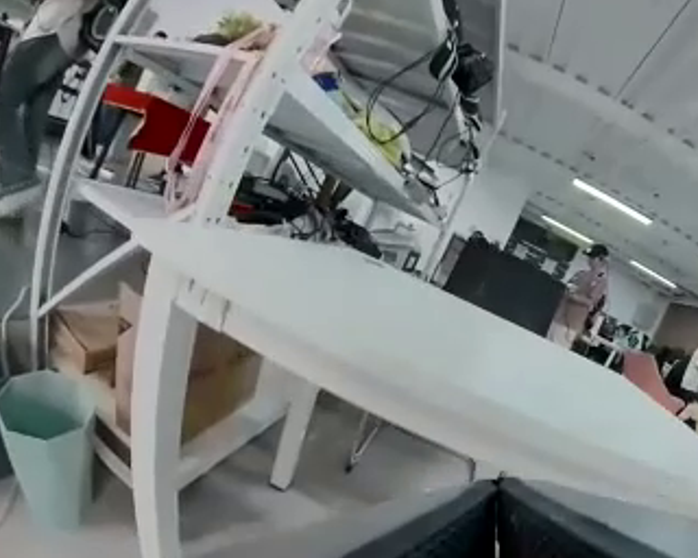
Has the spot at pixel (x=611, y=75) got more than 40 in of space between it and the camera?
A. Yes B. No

A

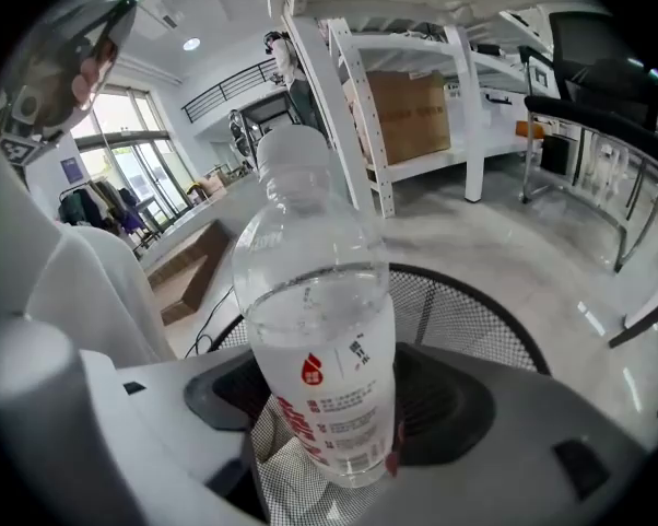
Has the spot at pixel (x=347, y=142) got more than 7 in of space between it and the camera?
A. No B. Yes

B

